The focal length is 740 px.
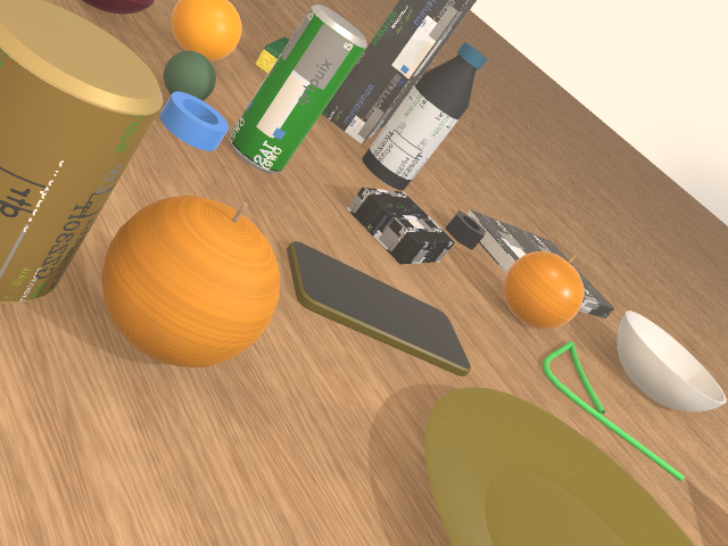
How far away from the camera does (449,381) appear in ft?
1.736

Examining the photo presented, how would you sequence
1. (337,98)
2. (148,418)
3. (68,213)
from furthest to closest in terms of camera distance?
(337,98)
(148,418)
(68,213)

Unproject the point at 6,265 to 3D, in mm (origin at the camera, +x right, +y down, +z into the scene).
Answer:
(-145, -3, 302)

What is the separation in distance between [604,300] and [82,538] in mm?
791

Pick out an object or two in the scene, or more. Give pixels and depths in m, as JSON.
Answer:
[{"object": "ball", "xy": [190, 74], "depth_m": 0.600}, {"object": "box", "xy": [399, 225], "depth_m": 0.646}, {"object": "bottle", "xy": [423, 118], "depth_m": 0.779}, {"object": "can", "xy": [297, 89], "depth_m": 0.581}]

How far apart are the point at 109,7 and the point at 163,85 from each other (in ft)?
0.336

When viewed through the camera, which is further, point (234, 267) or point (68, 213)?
point (234, 267)

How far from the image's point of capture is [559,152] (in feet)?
6.774

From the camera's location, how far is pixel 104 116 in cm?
27.7

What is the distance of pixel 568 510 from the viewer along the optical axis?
1.575 ft

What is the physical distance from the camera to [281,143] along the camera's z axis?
1.980 feet

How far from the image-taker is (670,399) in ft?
2.511

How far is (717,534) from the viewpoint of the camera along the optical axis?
2.020 feet

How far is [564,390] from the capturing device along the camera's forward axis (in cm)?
64.6

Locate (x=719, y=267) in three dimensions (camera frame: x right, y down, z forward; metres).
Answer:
(1.115, -0.016, 2.329)

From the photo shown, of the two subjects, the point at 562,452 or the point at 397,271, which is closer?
the point at 562,452

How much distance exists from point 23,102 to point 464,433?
1.005ft

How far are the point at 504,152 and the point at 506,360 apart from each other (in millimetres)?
918
